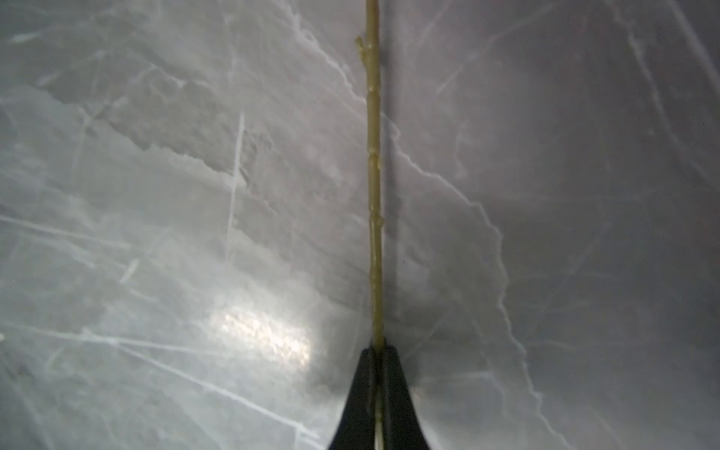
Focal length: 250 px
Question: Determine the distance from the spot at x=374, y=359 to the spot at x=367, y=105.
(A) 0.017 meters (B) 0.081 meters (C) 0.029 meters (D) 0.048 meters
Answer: (B)

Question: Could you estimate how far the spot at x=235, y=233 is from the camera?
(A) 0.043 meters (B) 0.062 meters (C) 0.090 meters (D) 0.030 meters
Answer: (C)

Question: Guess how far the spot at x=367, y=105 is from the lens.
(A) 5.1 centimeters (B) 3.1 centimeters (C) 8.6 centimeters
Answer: (C)

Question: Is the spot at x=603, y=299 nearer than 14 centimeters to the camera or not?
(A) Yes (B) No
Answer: (A)

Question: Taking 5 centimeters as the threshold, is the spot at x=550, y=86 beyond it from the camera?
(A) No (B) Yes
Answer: (B)

